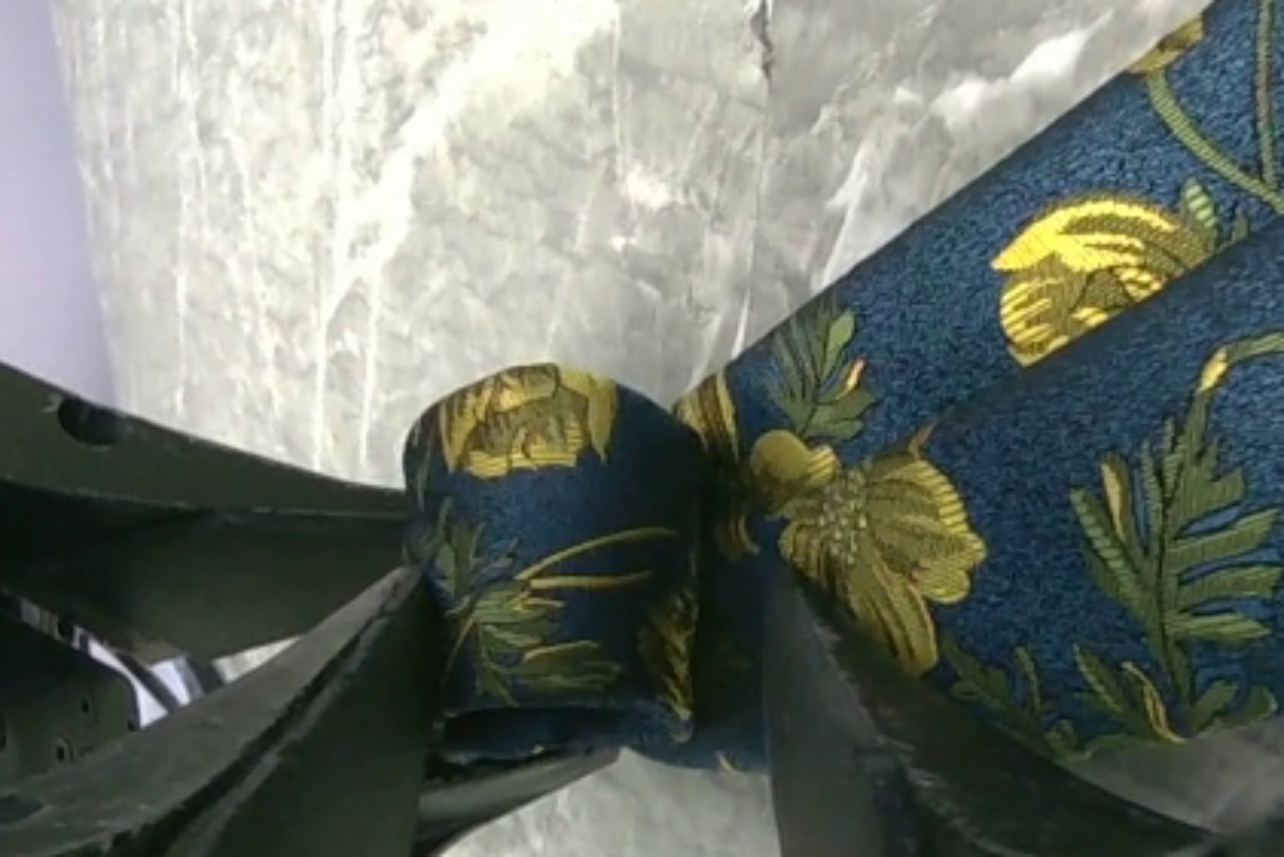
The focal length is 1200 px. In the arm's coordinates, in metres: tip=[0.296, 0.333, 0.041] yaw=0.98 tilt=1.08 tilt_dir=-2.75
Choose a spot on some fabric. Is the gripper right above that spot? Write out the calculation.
Fabric: at (1187, 437)
Going straight down, the gripper lands at: (682, 570)
Error right in the image: about 0.065 m
Error up in the image: about 0.038 m
Image right, in the arm's axes = (cos(yaw), sin(yaw)) = (cos(0.98), sin(0.98)) = (0.557, 0.830)
Image up, in the arm's axes = (-sin(yaw), cos(yaw)) = (-0.830, 0.557)
Move = error right * image right + error up * image up = 0.065 * (0.557, 0.830) + 0.038 * (-0.830, 0.557) = (0.005, 0.075) m
New position = tip + move = (0.296, 0.333) + (0.005, 0.075) = (0.301, 0.408) m
Distance to move = sqrt(0.005^2 + 0.075^2) = 0.075 m
Lined up (within 0.02 m)? 0.075 >= 0.02, so no
